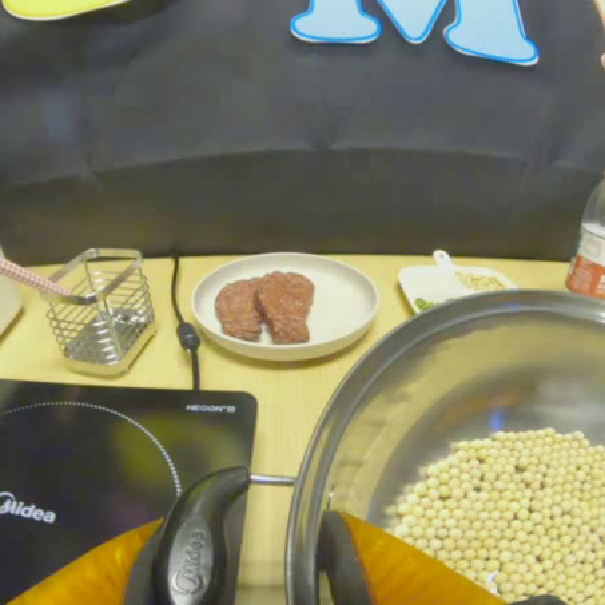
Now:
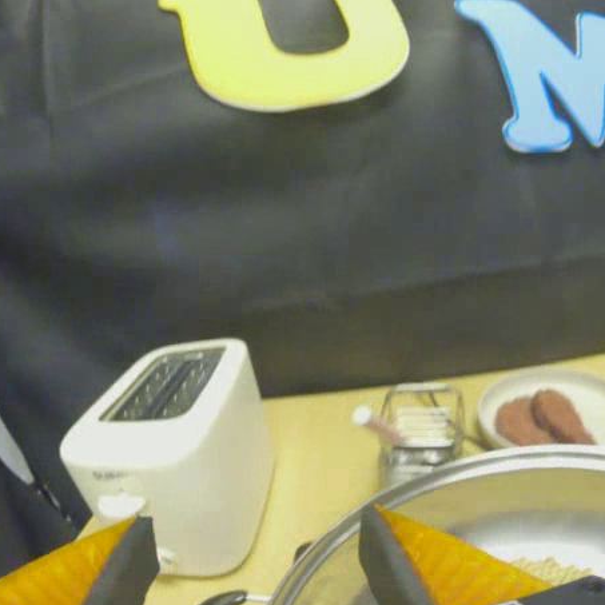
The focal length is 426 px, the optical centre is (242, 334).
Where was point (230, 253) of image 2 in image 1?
[10, 139]
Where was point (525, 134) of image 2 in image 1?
[316, 25]
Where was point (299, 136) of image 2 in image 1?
[72, 35]
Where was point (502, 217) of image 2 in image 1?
[266, 101]
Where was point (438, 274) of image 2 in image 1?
[193, 155]
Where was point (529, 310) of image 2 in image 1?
[298, 197]
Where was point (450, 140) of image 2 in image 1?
[217, 30]
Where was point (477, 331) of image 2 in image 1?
[238, 214]
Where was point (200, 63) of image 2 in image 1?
out of view
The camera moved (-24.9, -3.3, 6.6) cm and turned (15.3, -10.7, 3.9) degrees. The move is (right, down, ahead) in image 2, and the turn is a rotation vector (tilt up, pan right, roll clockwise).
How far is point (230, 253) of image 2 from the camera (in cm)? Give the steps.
Same point in image 1: (10, 139)
Lens distortion: too large to triangulate
Estimated depth ≈ 58.7 cm
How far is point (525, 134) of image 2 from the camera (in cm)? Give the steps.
Same point in image 1: (316, 25)
Lens distortion: too large to triangulate
Estimated depth ≈ 43.9 cm
